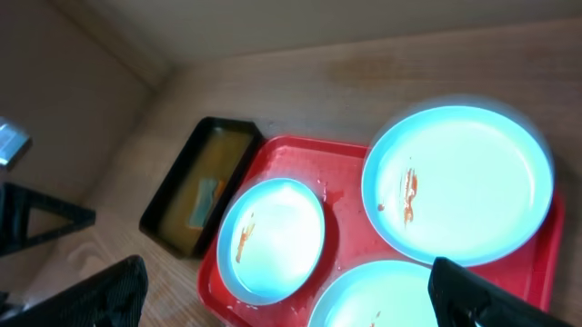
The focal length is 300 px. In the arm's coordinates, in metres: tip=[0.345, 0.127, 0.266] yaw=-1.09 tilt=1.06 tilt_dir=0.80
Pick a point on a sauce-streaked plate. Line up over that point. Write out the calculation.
Sauce-streaked plate: at (376, 296)
Where the gripper would land: (419, 319)
Gap right in the picture ≈ -0.039 m
Gap up in the picture ≈ 0.024 m
Picture right, in the arm's axes = (cos(yaw), sin(yaw)) = (cos(-1.09), sin(-1.09)) = (0.462, -0.887)
Picture up, in the arm's axes = (-sin(yaw), cos(yaw)) = (0.887, 0.462)
Move = gap right * picture right + gap up * picture up = -0.039 * (0.462, -0.887) + 0.024 * (0.887, 0.462) = (0.003, 0.046) m
Goal = tip + move = (0.345, 0.127) + (0.003, 0.046) = (0.348, 0.173) m
Distance to move = sqrt(0.003^2 + 0.046^2) = 0.046 m
Lined up already (within 0.02 m)? 0.046 >= 0.02, so no
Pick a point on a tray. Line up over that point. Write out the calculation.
Tray: at (324, 163)
Where the gripper would land: (419, 319)
Gap right in the picture ≈ -0.094 m
Gap up in the picture ≈ 0.217 m
Picture right, in the arm's axes = (cos(yaw), sin(yaw)) = (cos(-1.09), sin(-1.09)) = (0.462, -0.887)
Picture up, in the arm's axes = (-sin(yaw), cos(yaw)) = (0.887, 0.462)
Move = gap right * picture right + gap up * picture up = -0.094 * (0.462, -0.887) + 0.217 * (0.887, 0.462) = (0.149, 0.184) m
Goal = tip + move = (0.345, 0.127) + (0.149, 0.184) = (0.494, 0.311) m
Distance to move = sqrt(0.149^2 + 0.184^2) = 0.237 m
Lined up already (within 0.02 m)? 0.237 >= 0.02, so no
